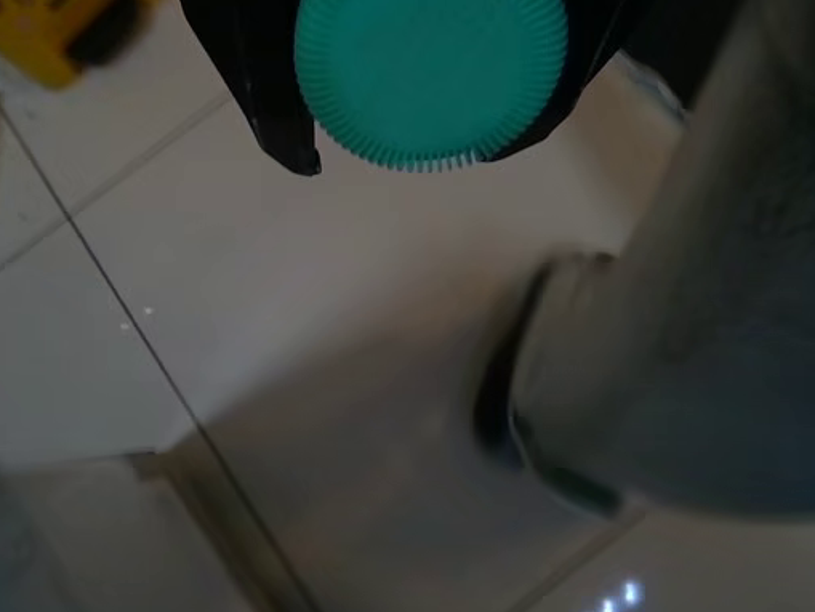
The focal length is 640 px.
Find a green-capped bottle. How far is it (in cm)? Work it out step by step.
Pixel: (433, 21)
Endpoints: (297, 24), (567, 24)
Size in the image = 567 - 297 = 270 px
Physical size ≈ 2.8 cm
Distance = focal length × physical size / size in the image = 640 × 2.8 / 270 = 6.6 cm
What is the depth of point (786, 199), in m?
0.111
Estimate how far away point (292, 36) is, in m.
0.075
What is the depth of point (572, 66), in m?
0.082
